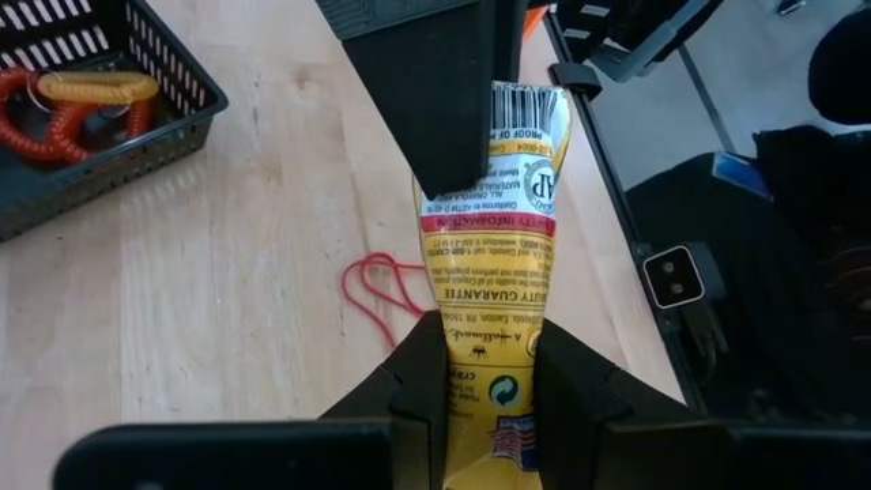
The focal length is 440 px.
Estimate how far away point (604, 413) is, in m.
0.061
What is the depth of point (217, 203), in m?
0.276
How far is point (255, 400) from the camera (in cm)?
24.5
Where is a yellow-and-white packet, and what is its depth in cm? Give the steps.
Location: (493, 259)
Endpoints: (428, 282), (549, 291)
Size in the image = √((549 − 428)² + (291 − 282)²) = 121 px
Actual size ≈ 2.5 cm
Depth = focal length × actual size / size in the image = 440 × 2.5 / 121 = 9.1 cm
